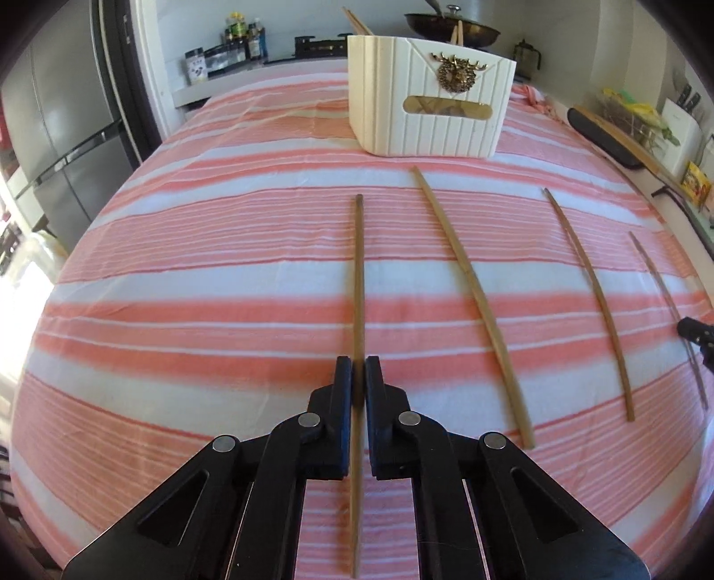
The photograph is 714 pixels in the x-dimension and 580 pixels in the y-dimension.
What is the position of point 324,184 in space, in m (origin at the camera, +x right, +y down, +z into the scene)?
(-0.025, -0.092, 0.214)

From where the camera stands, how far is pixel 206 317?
0.465 feet

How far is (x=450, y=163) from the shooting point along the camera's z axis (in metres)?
0.241

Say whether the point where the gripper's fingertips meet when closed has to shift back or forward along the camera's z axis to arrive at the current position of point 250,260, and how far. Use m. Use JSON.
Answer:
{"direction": "forward", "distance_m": 0.036}

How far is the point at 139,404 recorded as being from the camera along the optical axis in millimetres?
108

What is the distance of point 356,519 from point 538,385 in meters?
0.109

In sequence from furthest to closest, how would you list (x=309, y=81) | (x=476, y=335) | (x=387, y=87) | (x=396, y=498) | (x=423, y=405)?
(x=309, y=81) → (x=387, y=87) → (x=476, y=335) → (x=423, y=405) → (x=396, y=498)

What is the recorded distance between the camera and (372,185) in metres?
0.213

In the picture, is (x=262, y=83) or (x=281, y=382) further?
(x=262, y=83)

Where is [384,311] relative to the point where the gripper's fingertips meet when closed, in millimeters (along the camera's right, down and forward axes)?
(16, -26, 14)

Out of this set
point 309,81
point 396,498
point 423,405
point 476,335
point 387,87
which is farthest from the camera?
point 309,81

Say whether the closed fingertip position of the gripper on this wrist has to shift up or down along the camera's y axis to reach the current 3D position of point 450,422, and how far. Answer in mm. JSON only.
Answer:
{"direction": "down", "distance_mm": 23}

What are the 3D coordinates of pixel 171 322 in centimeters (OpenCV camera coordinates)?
(-11.1, 1.7, 13.9)

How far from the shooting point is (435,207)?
194 millimetres

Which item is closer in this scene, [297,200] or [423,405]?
[423,405]

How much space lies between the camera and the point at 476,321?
0.140m

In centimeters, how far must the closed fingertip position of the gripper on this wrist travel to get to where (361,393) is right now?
1.7

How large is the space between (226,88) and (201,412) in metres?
0.733

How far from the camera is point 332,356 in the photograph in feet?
0.427

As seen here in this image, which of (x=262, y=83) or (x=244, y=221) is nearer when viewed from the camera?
(x=244, y=221)

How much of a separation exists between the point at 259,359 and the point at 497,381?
0.391 feet

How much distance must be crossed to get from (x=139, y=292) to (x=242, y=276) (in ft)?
0.281

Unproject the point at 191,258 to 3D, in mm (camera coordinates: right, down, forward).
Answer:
(-116, -26, 170)

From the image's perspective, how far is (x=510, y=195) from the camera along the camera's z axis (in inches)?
8.40

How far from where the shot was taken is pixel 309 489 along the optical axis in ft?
0.303

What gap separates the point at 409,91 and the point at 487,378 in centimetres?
23.0

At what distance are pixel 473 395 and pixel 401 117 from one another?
0.755 ft
